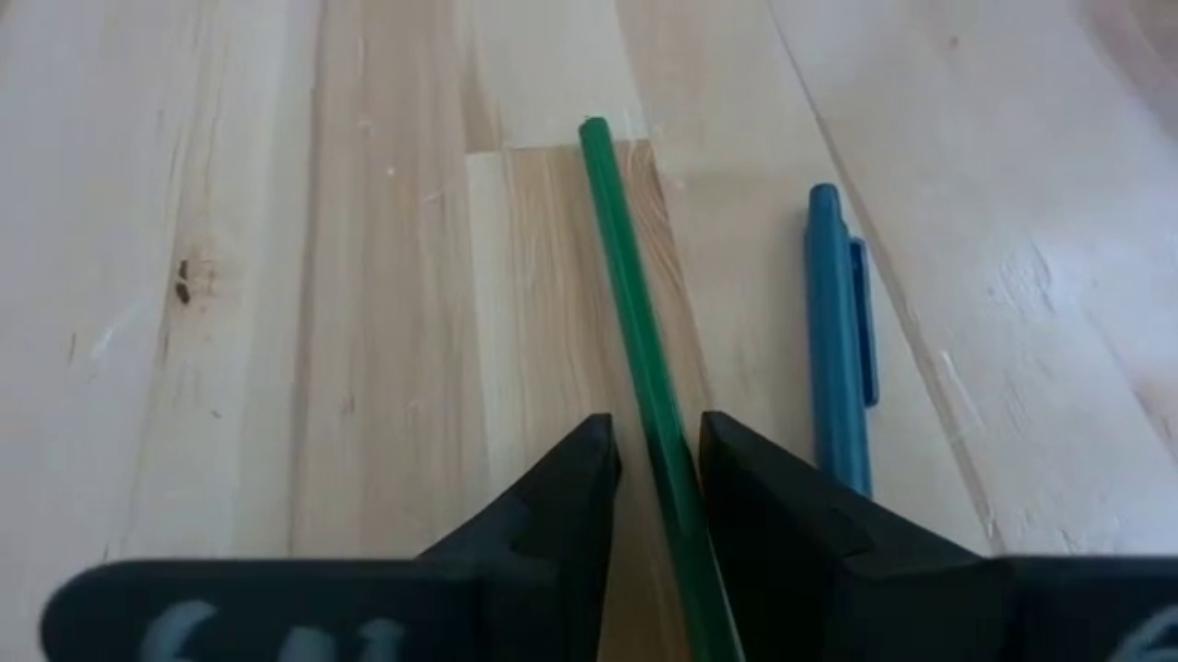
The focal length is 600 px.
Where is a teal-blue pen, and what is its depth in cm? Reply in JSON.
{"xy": [843, 383], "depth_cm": 9.4}
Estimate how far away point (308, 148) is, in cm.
10.7
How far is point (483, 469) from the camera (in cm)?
8.8
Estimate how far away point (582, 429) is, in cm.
9.1
